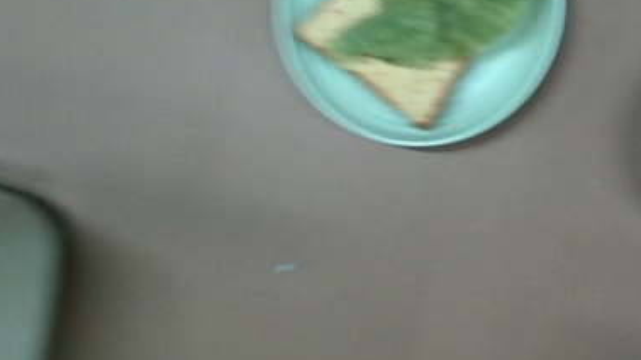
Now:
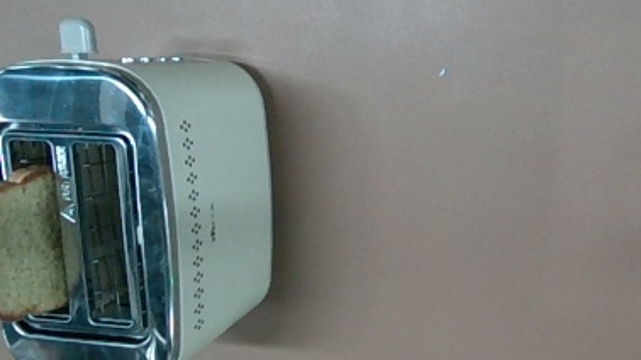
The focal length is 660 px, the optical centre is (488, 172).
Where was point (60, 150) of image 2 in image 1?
out of view
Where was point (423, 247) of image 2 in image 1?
out of view
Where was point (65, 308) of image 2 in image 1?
out of view
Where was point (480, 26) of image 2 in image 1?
[340, 224]
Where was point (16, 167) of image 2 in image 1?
out of view
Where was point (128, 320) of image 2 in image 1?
out of view
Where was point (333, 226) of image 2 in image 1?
out of view
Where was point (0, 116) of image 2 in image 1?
out of view
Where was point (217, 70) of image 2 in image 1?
out of view
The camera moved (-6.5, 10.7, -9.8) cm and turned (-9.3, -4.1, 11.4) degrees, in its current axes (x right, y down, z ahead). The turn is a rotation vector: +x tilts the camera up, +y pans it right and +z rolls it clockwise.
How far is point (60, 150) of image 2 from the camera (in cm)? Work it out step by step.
In image 1: out of view, so can't triangulate
Estimated depth ≈ 46.8 cm
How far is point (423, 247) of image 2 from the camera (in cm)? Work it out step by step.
In image 1: out of view, so can't triangulate
Estimated depth ≈ 63.2 cm
